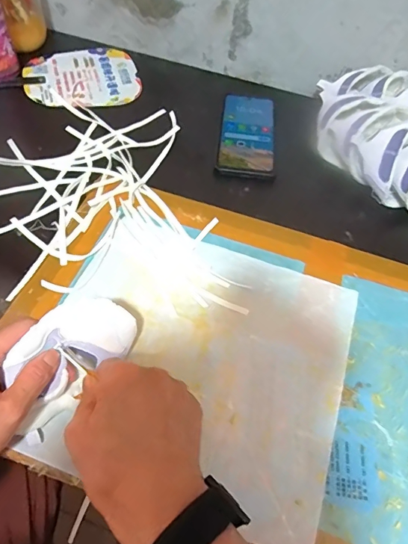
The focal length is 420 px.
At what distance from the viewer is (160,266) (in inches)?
17.53

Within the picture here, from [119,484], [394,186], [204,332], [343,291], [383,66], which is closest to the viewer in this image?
[119,484]

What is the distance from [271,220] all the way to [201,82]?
30.0cm

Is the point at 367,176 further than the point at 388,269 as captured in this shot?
Yes

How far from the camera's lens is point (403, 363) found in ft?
1.306

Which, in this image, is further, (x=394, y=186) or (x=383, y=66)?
(x=383, y=66)

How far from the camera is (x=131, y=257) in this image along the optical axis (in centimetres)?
44.9

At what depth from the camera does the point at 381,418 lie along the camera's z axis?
371mm

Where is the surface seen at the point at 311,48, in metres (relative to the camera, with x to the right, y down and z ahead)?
(0.155, -0.320, 0.609)

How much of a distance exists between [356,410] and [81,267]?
30.1cm

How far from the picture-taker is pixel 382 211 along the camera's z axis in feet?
1.717

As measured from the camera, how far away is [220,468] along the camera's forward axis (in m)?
0.339

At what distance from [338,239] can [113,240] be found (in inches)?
10.20

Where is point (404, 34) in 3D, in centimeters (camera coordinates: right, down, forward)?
(26.5, -31.4, 56.0)

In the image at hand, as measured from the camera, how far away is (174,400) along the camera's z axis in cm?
27.5

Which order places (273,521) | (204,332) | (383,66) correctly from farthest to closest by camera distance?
(383,66), (204,332), (273,521)

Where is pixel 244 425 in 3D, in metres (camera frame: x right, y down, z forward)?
(0.034, 0.130, 0.359)

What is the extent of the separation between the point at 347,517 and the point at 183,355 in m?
0.183

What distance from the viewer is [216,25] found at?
0.626 meters

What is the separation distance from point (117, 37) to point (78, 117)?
200 mm

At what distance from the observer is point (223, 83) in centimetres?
65.6

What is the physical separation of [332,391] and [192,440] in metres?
0.165
